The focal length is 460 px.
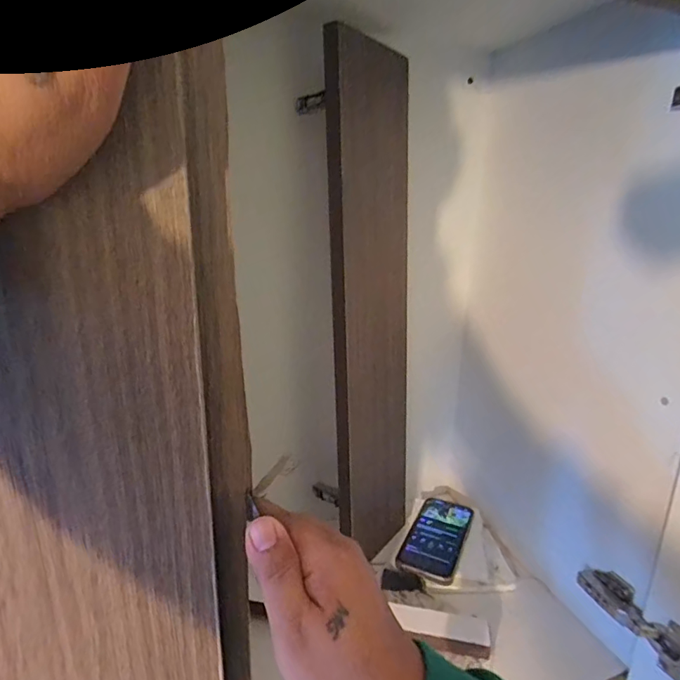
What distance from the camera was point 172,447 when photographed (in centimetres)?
24.1

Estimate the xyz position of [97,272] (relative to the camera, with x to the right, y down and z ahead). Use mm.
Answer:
(-109, -30, 207)

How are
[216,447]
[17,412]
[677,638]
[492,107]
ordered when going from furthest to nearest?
[492,107], [677,638], [216,447], [17,412]

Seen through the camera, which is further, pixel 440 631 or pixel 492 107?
pixel 492 107

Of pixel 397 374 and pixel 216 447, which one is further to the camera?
pixel 397 374

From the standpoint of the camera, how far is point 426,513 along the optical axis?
0.728 metres

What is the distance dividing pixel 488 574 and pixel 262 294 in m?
0.500

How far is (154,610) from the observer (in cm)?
26.0

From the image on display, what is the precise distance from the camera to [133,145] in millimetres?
199

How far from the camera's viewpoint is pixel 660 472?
18.58 inches

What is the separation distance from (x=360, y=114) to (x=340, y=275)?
0.183 metres

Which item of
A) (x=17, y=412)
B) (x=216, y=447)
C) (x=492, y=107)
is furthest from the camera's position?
(x=492, y=107)

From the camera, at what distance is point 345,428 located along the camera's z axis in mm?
596

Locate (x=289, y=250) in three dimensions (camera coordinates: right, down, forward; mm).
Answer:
(-70, -125, 645)

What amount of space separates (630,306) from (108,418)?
0.499 metres

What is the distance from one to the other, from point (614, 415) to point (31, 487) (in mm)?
547

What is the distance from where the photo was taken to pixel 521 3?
0.546 metres

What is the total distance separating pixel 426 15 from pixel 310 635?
0.734 metres

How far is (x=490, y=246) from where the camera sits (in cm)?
67.8

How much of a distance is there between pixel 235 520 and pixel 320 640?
0.087m

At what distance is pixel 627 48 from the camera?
17.83 inches

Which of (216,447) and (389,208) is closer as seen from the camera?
(216,447)

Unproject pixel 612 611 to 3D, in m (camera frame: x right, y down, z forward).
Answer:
(0.306, 0.305, 0.520)
